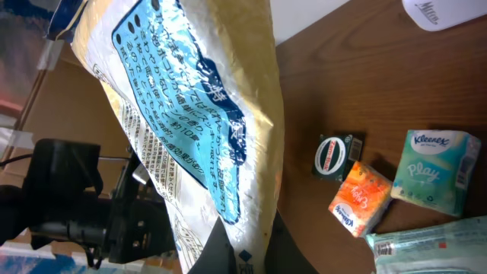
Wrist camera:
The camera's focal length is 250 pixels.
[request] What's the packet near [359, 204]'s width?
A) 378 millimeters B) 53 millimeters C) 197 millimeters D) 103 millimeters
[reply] B
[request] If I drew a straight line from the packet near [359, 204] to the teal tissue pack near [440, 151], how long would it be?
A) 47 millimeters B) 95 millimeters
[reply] B
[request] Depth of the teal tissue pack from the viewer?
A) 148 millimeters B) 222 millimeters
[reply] B
